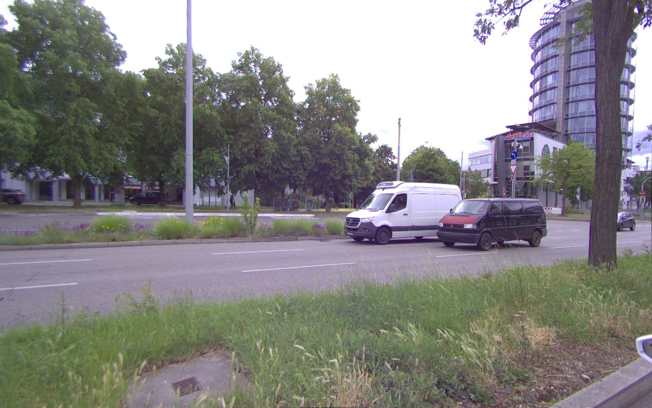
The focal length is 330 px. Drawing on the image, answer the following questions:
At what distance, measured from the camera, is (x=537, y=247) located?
12317mm

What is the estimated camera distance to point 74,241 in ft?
36.1

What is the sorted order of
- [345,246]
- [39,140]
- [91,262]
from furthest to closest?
[39,140]
[345,246]
[91,262]

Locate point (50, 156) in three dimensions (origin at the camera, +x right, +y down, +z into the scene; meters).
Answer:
(-18.96, -3.23, 22.79)

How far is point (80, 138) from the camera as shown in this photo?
24065 millimetres

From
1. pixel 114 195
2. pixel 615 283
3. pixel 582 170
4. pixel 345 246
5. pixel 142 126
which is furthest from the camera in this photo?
pixel 582 170

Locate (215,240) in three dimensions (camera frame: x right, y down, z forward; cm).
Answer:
(-444, 126, 1309)

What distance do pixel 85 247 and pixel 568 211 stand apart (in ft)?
196

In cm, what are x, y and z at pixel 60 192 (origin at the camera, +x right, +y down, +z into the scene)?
(-3816, -184, 4755)

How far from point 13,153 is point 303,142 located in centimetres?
2205

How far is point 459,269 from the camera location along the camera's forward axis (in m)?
7.87

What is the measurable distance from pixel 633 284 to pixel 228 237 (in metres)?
11.9

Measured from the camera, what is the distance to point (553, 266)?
279 inches

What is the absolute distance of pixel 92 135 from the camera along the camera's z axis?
29602mm

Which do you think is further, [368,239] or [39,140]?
[39,140]

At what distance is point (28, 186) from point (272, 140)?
37.8 m

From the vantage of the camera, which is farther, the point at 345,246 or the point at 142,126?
the point at 142,126

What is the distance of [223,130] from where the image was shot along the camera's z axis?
32.3 meters

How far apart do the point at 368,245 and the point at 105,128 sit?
25.1m

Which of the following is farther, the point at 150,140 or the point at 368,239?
the point at 150,140

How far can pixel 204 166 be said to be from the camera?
2915cm

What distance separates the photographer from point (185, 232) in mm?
13290

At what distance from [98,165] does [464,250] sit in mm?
25714
